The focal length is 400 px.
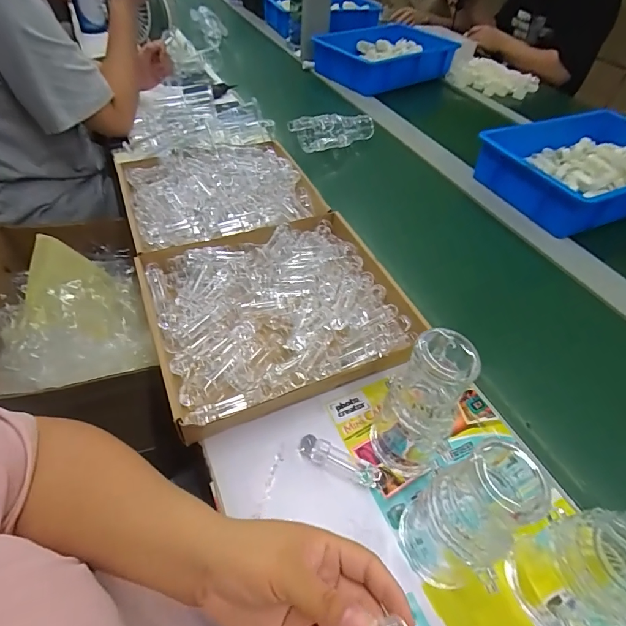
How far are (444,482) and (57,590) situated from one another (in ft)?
0.875

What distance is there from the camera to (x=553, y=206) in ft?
2.422

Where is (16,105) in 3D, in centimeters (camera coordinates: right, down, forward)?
(-55.0, -38.6, 74.1)

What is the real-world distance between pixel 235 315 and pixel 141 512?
261mm

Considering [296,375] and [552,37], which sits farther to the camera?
[552,37]

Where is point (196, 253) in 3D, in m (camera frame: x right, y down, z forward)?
(-0.156, -0.079, 0.536)

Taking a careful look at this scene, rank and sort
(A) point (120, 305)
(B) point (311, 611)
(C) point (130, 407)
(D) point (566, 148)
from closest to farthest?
(B) point (311, 611), (C) point (130, 407), (A) point (120, 305), (D) point (566, 148)

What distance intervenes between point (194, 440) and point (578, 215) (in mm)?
732

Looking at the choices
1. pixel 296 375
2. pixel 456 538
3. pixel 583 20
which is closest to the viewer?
pixel 456 538

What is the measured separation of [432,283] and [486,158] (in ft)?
1.092

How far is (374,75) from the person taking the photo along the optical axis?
3.748 ft

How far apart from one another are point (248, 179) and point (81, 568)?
0.586m

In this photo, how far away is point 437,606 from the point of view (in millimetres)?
359

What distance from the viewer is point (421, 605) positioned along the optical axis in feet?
1.165

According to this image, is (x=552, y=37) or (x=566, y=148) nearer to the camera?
(x=566, y=148)

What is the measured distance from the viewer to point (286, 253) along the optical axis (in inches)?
22.18

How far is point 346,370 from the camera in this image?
458 millimetres

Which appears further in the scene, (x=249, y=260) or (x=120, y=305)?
(x=120, y=305)

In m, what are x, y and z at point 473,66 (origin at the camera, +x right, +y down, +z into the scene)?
(0.555, -0.852, 1.381)

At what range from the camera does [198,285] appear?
53.8cm

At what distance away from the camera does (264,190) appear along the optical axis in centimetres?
67.4

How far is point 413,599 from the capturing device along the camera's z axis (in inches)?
14.06

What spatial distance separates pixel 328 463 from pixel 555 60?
164.4 cm
